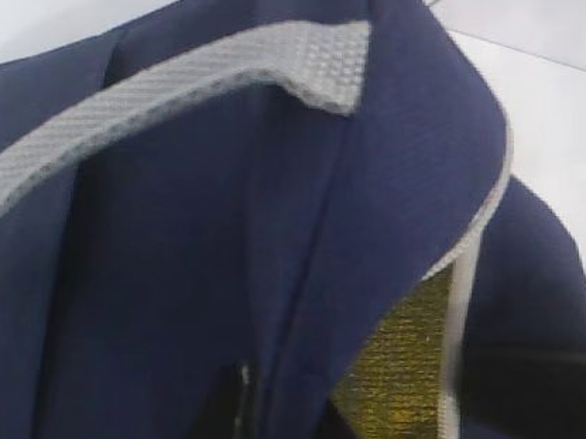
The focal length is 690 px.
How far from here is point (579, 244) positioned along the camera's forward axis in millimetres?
563

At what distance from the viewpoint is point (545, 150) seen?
1.867 feet

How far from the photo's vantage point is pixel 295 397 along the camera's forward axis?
0.302ft

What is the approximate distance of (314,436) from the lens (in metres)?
0.091

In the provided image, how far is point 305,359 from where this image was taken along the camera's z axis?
0.298 ft

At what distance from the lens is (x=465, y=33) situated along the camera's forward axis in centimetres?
55.1
